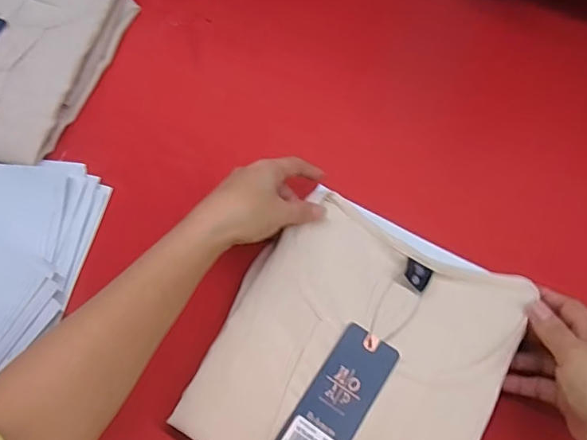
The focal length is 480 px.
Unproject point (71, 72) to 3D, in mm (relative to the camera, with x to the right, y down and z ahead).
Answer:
(-238, -157, 483)

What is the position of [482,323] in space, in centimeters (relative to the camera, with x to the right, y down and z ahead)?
(14.7, 8.5, 41.6)

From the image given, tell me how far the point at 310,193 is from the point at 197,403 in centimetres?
21.5

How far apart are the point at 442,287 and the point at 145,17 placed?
431 mm

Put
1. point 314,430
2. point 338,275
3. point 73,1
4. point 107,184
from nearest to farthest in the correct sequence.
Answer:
point 314,430, point 338,275, point 107,184, point 73,1

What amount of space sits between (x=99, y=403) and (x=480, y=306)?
1.020 feet

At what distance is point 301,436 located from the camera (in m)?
0.362

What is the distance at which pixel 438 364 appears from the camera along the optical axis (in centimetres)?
39.9

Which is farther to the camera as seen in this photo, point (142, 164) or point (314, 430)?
point (142, 164)

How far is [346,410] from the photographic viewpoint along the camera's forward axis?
374mm

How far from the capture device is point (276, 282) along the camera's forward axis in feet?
1.354

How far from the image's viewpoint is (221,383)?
0.382m

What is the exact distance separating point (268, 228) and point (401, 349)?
0.473 ft

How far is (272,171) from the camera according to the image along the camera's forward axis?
0.408 m

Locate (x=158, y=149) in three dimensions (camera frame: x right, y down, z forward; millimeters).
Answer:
(-142, -73, 482)

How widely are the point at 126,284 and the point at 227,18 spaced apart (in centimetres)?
37.3

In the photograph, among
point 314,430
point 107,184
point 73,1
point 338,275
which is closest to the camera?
point 314,430

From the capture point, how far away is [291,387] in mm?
379

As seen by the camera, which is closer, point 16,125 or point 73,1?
point 16,125

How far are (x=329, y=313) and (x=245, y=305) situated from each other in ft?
0.228

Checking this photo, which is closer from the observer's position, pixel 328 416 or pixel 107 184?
pixel 328 416

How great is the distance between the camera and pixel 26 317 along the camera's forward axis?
395mm

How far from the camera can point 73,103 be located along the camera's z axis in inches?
19.07
